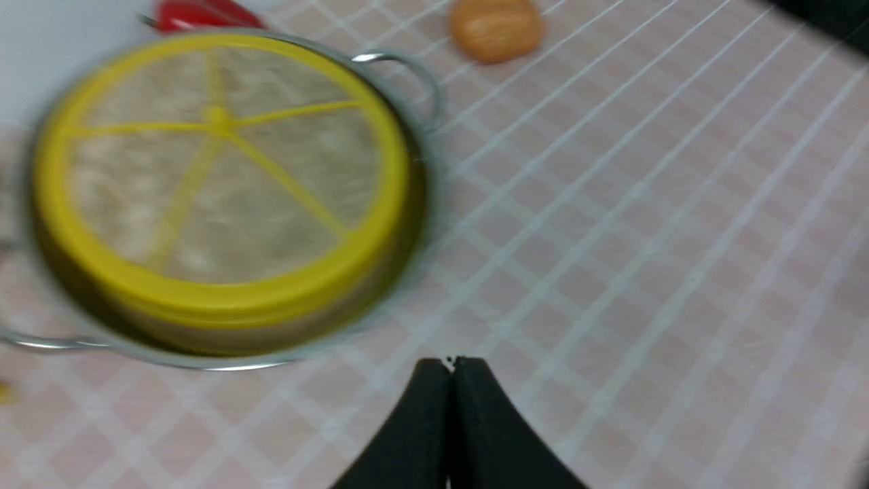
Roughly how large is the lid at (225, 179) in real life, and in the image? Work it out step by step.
True size ≈ 21.6 cm
Edges: (37, 179), (406, 179)
Apparent size = 406 - 37 = 369 px
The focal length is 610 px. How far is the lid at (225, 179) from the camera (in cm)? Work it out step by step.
Distance from the camera = focal length · true size / apparent size = 610 · 21.6 / 369 = 35.7 cm
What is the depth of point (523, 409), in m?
0.416
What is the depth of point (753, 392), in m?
0.445
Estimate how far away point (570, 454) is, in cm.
40.2
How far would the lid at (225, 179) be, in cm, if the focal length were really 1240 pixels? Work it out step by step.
Distance from the camera = focal length · true size / apparent size = 1240 · 21.6 / 369 = 72.6 cm
